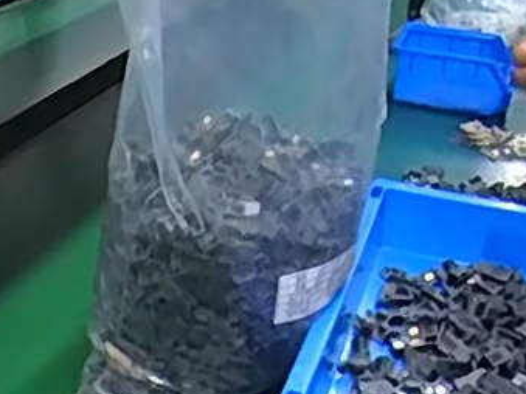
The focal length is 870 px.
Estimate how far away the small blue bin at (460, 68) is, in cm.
102.9
